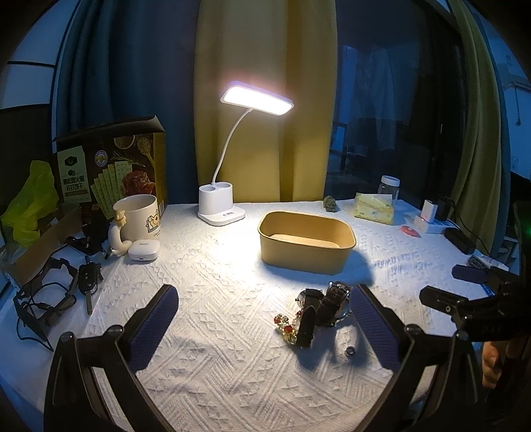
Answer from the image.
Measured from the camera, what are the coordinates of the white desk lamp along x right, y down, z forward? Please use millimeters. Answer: -109, -39, 493
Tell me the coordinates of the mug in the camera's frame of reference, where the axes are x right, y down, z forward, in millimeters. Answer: -231, -16, 325
